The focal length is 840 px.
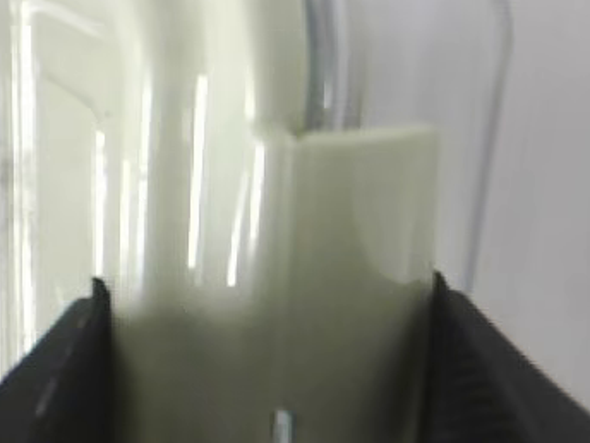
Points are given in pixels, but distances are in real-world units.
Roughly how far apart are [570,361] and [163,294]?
0.312 feet

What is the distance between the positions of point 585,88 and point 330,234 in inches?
3.36

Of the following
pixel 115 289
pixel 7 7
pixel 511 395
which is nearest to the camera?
pixel 511 395

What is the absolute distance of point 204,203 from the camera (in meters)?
0.098

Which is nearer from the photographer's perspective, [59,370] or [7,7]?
[59,370]

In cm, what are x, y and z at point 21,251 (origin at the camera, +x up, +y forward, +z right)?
(-0.5, 15.0, -4.9)

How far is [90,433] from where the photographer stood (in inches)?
3.89

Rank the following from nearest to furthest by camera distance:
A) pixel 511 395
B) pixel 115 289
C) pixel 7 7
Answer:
pixel 511 395, pixel 115 289, pixel 7 7

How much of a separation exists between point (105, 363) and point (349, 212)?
1.42 inches

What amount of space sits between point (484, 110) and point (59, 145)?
0.092 m

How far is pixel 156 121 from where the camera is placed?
9.8 centimetres

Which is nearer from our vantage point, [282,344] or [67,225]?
[282,344]

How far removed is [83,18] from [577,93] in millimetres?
95

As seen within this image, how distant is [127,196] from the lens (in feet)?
0.341

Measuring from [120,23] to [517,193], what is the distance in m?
0.101

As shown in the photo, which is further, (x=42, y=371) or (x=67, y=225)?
(x=67, y=225)

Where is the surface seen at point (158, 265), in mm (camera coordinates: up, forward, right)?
(-5, 102, -17)

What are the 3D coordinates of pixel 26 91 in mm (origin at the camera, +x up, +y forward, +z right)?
(21, 137, -44)

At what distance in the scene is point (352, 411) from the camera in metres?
0.105

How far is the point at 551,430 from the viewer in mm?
83

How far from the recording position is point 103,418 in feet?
0.344

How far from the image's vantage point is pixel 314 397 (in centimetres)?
10.2

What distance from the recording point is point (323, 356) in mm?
100
